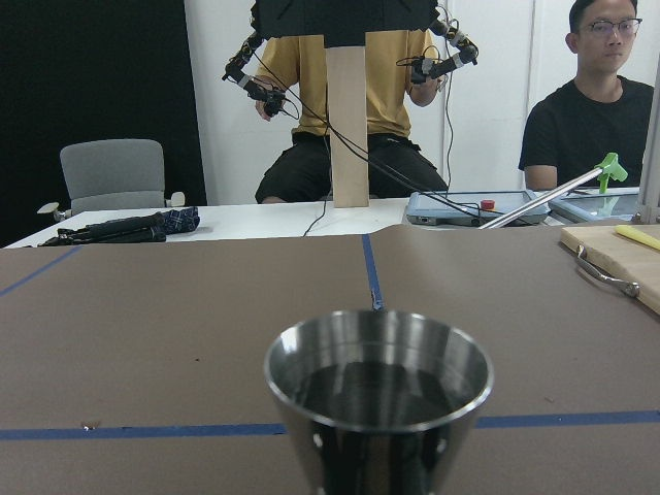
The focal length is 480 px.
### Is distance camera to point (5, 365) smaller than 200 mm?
No.

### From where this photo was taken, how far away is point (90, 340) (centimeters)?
About 41 cm.

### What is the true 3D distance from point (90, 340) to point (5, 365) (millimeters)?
About 62 mm.

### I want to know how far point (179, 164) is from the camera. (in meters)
About 2.36 m.

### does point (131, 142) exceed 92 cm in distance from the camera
Yes.

